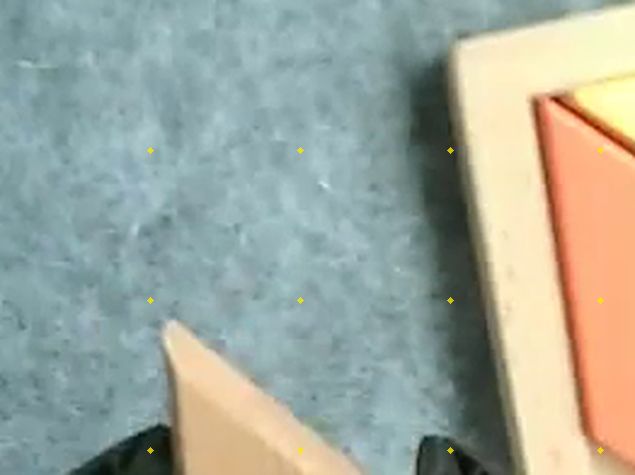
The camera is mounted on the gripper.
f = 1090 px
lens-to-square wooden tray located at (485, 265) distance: 0.153 meters.
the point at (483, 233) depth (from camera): 0.151 meters.
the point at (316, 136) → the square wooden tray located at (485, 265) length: 0.030 meters.
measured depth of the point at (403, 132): 0.157 meters.
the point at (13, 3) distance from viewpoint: 0.151 meters.
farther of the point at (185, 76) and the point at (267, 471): The point at (185, 76).
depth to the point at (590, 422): 0.153 meters.
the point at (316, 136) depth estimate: 0.156 meters.
